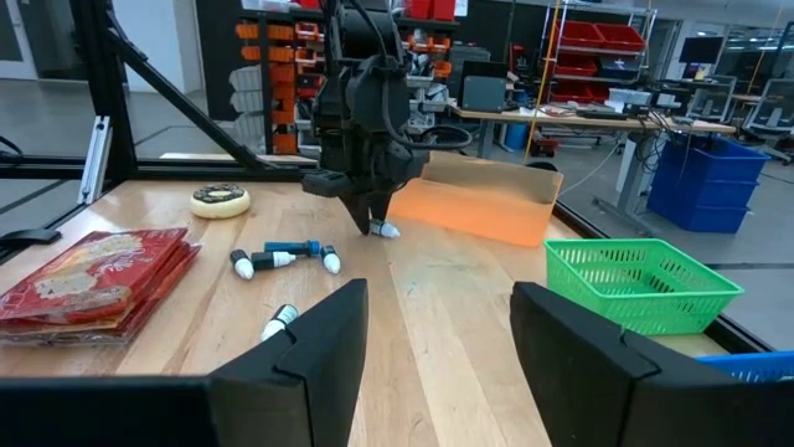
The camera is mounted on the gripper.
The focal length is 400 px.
### How far left or right of the fingertips is the white cap near (x=387, y=230) (inches)?
1.0 to the left

### Forward gap along the gripper's axis between gripper tips and the white cap near (x=387, y=230) (inches)?
16.7

